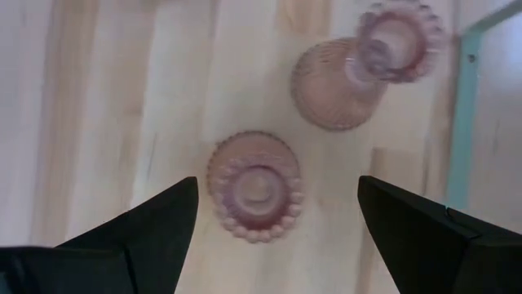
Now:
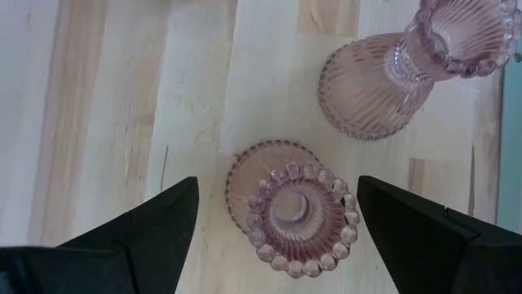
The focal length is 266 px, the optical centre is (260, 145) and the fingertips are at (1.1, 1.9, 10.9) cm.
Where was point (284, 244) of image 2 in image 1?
[245, 217]
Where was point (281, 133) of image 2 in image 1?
[258, 124]
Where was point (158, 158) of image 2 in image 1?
[147, 146]
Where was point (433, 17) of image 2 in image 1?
[375, 32]
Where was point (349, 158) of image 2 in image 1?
[319, 146]
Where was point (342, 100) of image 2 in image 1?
[311, 96]
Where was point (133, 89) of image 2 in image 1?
[123, 83]
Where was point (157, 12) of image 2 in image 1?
[144, 11]
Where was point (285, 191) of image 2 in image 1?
[250, 175]
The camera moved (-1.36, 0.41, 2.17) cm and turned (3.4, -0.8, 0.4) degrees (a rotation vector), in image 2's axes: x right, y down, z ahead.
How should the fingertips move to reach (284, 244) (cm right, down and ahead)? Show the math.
Same point in image 1: (245, 217)
Lens distortion: small
With the camera's turn undone = (245, 217) rotated by (-3.4, 0.8, -0.4) degrees = (249, 234)
Shift in x = 249 - 284 = -35 px
Pixels from centre = 249 - 260 = -11 px
Depth = (focal length * move right - pixels from centre * move ahead) / shift = (266 * (-1.36) - (-11) * 2.17) / (-35) = (-361.76 - (-23.87)) / (-35) = -337.89 / (-35) = 9.7 cm
Right of the camera = (x - centre x) * depth / focal length = (284 - 260) * 9.7 / 266 = 0.9 cm
Down from the camera = (y - centre y) * depth / focal length = (244 - 145) * 9.7 / 266 = 3.6 cm
Offset = (right, down, depth) - fingertips = (0.9, 3.6, 9.7) - (1.1, 1.9, 10.9) = (-0.2, 1.7, -1.2) cm
Is that point where the fingertips would close? maybe
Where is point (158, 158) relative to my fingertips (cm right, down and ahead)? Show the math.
Same point in image 1: (147, 146)
Lens distortion: small
With the camera's turn undone = (147, 146) rotated by (-3.4, 0.8, -0.4) degrees = (151, 163)
Shift in x = 151 - 158 = -7 px, too small to triangulate
Depth by eye ≈ 17.8 cm
Right of the camera = (x - centre x) * depth / focal length = (158 - 260) * 17.8 / 266 = -6.8 cm
Down from the camera = (y - centre y) * depth / focal length = (158 - 145) * 17.8 / 266 = 0.9 cm
Offset = (right, down, depth) - fingertips = (-6.8, 0.9, 17.8) - (1.1, 1.9, 10.9) = (-7.9, -1.0, 6.9) cm
Is that point where the fingertips would close? no
